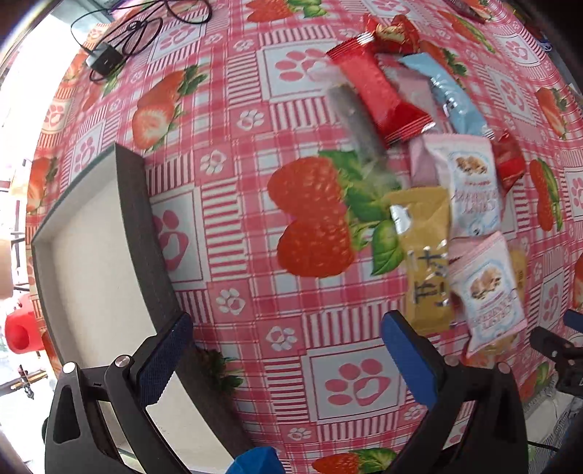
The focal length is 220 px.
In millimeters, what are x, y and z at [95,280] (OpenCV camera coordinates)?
(-161, 27, 136)

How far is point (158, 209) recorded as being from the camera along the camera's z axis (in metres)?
0.132

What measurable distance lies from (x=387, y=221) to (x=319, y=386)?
109mm

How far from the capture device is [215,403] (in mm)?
122

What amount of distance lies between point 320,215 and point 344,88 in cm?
8.9

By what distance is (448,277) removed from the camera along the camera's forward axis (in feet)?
0.339

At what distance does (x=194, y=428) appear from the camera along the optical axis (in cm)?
12.6

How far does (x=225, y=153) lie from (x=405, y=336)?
138 mm

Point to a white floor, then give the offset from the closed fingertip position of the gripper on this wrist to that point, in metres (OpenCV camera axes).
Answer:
(95,263), offset (-0.159, -0.023, 0.005)

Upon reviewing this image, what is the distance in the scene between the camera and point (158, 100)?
133mm

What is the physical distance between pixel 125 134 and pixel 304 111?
0.151 metres

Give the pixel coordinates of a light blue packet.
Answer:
[452,95]

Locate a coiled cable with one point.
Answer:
[135, 25]

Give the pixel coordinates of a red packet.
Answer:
[383,95]

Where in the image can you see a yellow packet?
(425, 255)

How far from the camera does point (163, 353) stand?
0.234 feet

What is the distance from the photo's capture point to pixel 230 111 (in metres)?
0.127

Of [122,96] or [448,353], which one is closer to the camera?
[448,353]

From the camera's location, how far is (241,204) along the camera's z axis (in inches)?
4.97

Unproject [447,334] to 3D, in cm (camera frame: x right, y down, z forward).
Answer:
(10.7, 5.7, 11.3)
